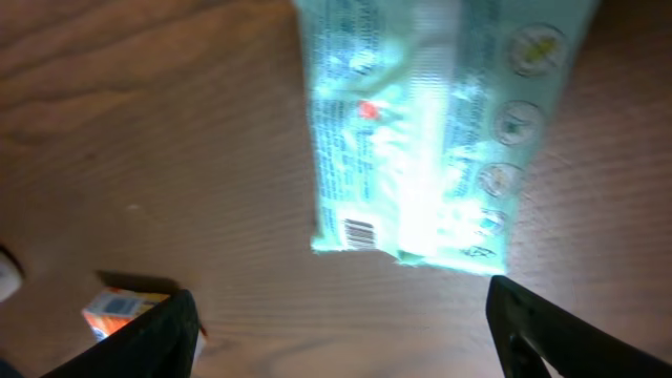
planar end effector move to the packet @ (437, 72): Right: 0.033 m, up: 0.059 m.
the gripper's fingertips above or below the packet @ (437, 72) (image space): Below.
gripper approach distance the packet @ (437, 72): 0.041 m.
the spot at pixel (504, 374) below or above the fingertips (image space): Below.
